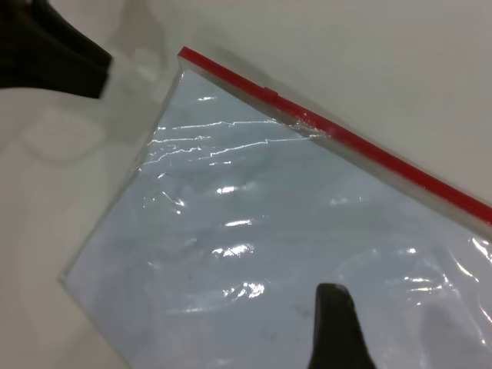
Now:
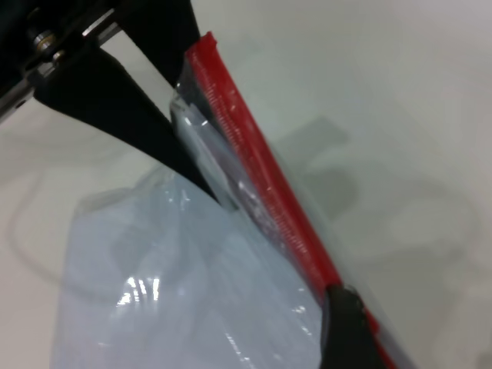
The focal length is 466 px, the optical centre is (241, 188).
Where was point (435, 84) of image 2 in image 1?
out of view
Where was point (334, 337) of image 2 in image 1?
on the gripper
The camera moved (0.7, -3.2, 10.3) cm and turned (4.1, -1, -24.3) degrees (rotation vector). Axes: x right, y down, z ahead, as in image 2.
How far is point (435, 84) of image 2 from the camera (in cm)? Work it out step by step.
Same point in image 1: out of view, so can't triangulate
Depth by eye ~ 29.5 cm
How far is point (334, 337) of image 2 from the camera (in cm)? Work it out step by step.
Same point in image 1: it moves with the camera, so can't triangulate
Depth by eye ~ 9.5 cm
